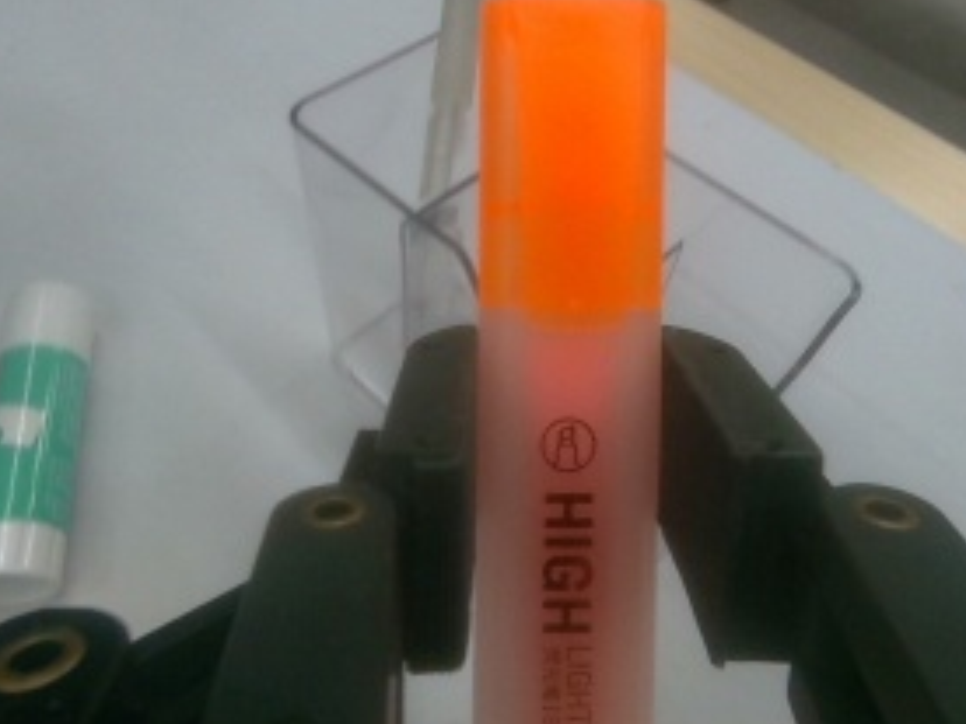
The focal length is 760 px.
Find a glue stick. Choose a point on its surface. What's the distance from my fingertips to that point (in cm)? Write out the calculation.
Where the fingertips would meet: at (559, 380), depth: about 11.2 cm
Glue stick: at (19, 505), depth: about 19.9 cm
Forward = object depth - fingertip depth = 19.9 - 11.2 = 8.7 cm
Right of the fingertips: about -13.5 cm
Down from the fingertips: about 3.8 cm
Distance = sqrt(forward^2 + right^2 + down^2) = sqrt(8.7^2 + (-13.5)^2 + 3.8^2) = 16.5 cm
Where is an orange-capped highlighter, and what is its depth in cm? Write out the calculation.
Location: (575, 47)
Opposite edges: (481, 373), (660, 375)
Size in the image = sqrt((660 - 481)^2 + (375 - 373)^2) = 179 px
Physical size: about 1.9 cm
Depth = focal length * physical size / size in the image = 760 * 1.9 / 179 = 8.1 cm
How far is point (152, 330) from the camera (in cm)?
26.5
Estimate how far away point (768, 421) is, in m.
0.07
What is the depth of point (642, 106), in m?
0.08
